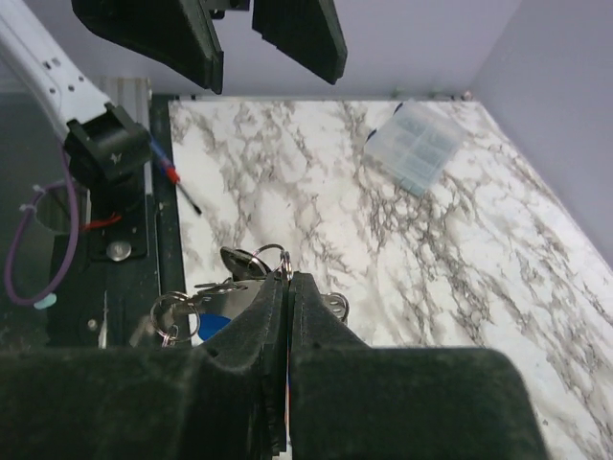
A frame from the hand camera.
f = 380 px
is the surface at (451, 57) further away than 500 millimetres from cam
(Y/N)
Y
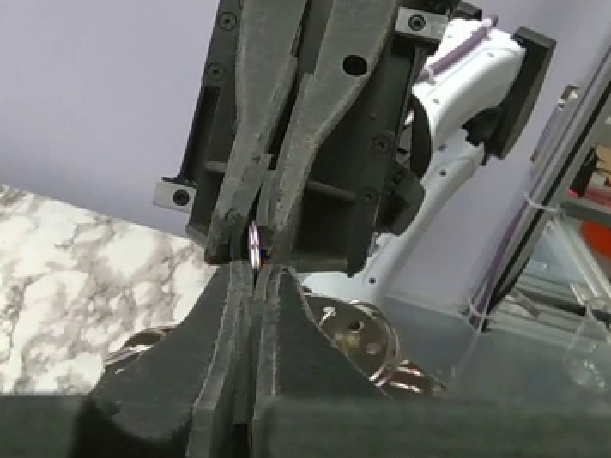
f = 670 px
is the surface at (515, 131) further away than 400 millimetres from cam
(Y/N)
Y
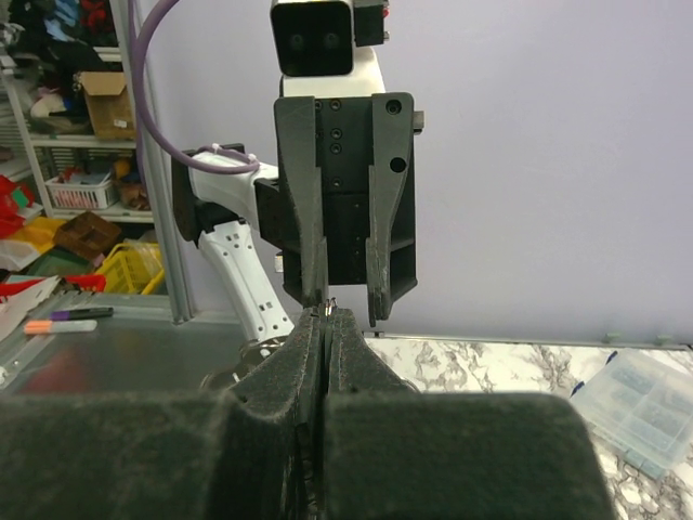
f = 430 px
is the surface at (73, 146) further away than 5000 millimetres from cam
(Y/N)
N
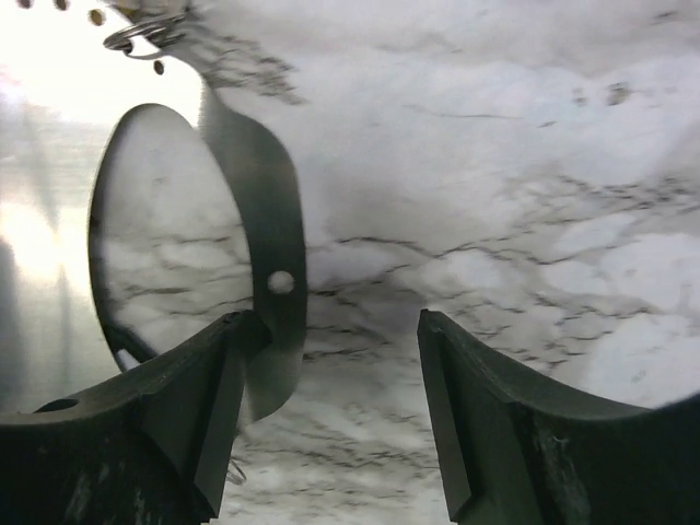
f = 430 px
is the surface at (284, 324) further away than 300 millimetres from cam
(Y/N)
N
